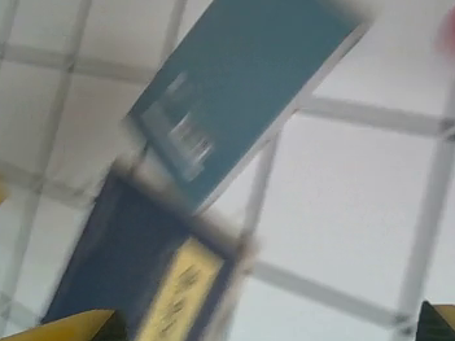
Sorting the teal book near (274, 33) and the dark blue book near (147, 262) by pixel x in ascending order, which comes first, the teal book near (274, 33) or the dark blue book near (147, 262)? the dark blue book
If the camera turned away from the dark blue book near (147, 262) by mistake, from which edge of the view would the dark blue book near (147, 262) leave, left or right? left
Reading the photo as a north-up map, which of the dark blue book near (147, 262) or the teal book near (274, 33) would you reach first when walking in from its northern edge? the teal book
